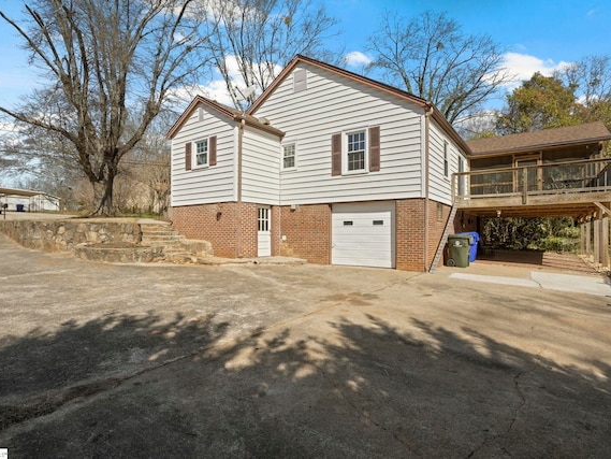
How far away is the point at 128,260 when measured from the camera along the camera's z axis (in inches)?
425

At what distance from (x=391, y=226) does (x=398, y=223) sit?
39 centimetres

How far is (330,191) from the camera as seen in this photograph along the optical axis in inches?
490

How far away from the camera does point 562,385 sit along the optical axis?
3023 mm

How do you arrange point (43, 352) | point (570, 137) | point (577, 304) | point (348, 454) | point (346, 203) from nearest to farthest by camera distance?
point (348, 454), point (43, 352), point (577, 304), point (346, 203), point (570, 137)

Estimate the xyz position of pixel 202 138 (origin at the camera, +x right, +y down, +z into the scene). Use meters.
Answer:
(-4.31, -3.84, 13.60)

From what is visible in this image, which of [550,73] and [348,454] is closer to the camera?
[348,454]

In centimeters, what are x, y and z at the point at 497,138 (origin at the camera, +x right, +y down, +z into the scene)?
(1142, -541, 1834)

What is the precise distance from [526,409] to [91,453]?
3.26 meters

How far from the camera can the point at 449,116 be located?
26.5 metres

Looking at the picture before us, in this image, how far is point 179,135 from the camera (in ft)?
47.8

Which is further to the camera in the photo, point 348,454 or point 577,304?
point 577,304

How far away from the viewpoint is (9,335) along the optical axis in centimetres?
421

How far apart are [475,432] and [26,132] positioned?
22.8m

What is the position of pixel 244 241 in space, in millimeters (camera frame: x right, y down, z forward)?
(-2303, 449, 12225)

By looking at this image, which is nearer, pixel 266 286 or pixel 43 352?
pixel 43 352

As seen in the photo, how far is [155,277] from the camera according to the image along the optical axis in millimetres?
8468

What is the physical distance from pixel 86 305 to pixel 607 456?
6.89 meters

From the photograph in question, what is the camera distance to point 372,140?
11599 mm

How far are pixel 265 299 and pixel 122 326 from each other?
253 cm

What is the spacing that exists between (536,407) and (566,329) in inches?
117

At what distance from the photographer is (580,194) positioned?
34.9 ft

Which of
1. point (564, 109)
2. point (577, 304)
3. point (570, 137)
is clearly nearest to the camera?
point (577, 304)
